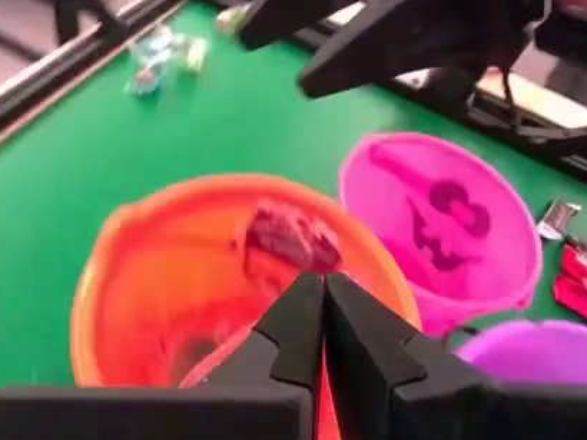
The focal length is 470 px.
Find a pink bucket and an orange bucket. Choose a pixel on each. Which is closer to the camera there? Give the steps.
Pink bucket: at (444, 211), depth ≈ 39.5 cm
Orange bucket: at (176, 290), depth ≈ 28.7 cm
Comparison: 28.7 < 39.5
Closer: orange bucket
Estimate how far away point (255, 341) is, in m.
0.07
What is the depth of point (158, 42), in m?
0.53
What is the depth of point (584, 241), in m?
0.50
